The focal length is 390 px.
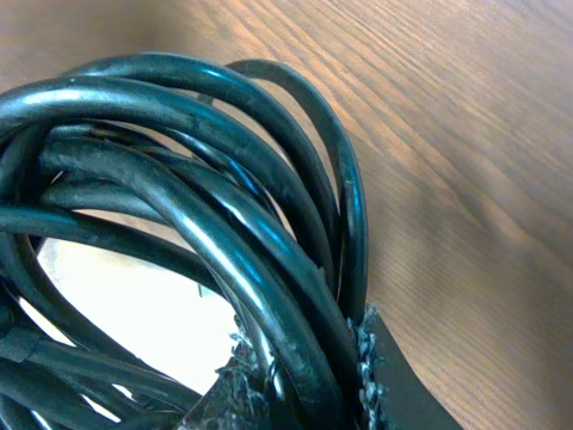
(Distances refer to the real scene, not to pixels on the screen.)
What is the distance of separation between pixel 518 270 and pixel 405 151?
129 millimetres

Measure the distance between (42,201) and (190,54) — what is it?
0.288 m

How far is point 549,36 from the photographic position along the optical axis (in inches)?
13.28

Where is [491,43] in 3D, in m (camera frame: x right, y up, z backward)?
(0.185, 0.155, -0.339)

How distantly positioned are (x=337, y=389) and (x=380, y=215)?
23.7cm

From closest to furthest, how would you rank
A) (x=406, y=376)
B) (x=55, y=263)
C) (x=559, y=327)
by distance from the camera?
(x=406, y=376) < (x=559, y=327) < (x=55, y=263)

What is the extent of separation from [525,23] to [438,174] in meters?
0.175

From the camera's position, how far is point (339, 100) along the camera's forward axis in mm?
332

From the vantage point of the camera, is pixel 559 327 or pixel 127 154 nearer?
pixel 127 154

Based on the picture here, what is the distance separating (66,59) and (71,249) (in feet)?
0.577

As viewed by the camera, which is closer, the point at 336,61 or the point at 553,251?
the point at 553,251

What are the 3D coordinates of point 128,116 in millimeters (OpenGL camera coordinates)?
(-33, 21, -82)

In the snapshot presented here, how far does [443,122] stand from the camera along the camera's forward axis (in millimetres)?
323

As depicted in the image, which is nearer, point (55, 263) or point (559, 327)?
point (559, 327)

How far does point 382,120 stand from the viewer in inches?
12.84

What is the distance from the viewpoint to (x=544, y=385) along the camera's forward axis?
27.0 centimetres

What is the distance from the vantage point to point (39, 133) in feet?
0.300

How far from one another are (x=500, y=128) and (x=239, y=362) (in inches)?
12.91

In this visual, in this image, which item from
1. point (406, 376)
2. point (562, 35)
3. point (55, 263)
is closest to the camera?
point (406, 376)

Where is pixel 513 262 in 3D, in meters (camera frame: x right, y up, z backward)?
(0.177, -0.037, -0.292)

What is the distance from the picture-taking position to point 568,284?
285 millimetres

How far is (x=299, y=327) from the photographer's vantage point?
7.8 centimetres

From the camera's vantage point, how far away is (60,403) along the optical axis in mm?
113
